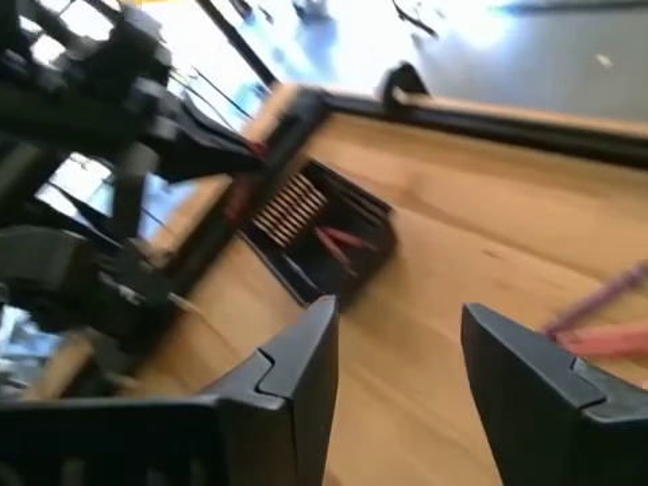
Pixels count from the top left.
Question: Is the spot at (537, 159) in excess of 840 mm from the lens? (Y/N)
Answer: N

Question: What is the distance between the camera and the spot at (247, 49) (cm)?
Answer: 251.4

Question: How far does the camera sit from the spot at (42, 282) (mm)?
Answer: 441

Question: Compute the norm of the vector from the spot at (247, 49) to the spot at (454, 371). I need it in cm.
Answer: 255.2

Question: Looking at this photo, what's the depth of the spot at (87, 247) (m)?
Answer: 0.483

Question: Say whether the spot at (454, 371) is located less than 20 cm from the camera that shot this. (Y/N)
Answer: N

